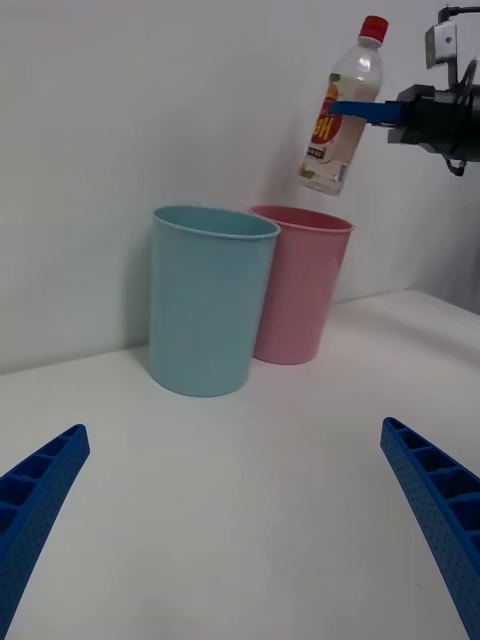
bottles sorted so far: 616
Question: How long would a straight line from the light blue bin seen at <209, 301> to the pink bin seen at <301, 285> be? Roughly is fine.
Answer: about 16 cm

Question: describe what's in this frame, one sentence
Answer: A robot gripper with blue fingers holds a red-capped plastic bottle above a pink bin, next to a light blue bin on a white surface, with another pair of blue gripper fingers in the foreground.

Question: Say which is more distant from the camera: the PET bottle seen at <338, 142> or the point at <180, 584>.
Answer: the PET bottle seen at <338, 142>

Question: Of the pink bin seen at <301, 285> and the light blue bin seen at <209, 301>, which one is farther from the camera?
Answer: the pink bin

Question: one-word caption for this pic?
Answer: Sorting

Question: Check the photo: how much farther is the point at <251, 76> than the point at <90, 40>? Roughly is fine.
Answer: about 13 cm

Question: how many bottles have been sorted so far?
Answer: 616 bottles

